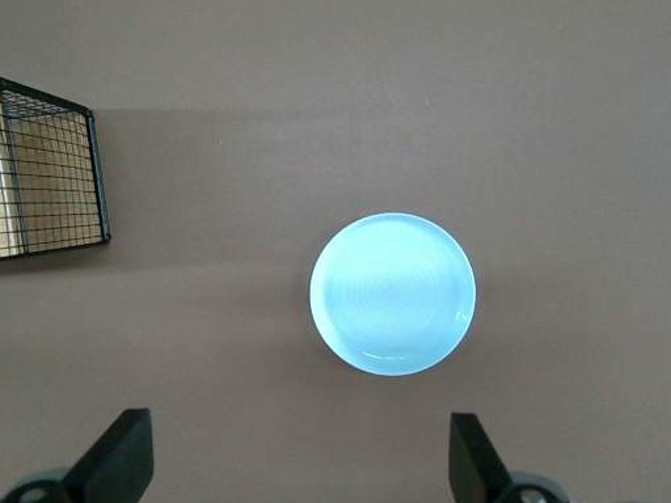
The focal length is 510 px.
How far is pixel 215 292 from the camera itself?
0.598m

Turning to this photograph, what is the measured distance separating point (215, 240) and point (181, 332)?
0.118 m

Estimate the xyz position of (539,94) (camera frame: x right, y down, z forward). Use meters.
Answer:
(0.225, -0.173, 0.551)

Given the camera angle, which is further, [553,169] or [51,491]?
[553,169]

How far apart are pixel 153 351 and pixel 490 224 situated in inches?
16.63

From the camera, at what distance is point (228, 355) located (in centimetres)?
60.5

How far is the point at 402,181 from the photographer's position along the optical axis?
571 mm

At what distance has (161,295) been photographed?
60.2 cm

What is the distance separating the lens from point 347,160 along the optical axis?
572 mm

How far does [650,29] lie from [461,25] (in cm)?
20.3

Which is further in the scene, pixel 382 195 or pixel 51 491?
pixel 382 195

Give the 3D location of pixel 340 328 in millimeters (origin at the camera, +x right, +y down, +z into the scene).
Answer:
(5, 88, 590)

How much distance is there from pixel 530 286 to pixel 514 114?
0.636 feet

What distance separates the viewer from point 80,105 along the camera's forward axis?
553 mm

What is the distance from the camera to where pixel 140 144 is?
0.582 metres

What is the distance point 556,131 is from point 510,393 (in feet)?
0.996

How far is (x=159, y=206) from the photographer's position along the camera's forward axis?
23.22 inches

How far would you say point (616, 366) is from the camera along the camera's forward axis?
580mm

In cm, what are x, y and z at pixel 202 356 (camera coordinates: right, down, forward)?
(-15.8, 12.5, 60.7)

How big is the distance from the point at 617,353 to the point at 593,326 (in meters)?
0.043

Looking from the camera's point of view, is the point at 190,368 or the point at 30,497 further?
the point at 190,368
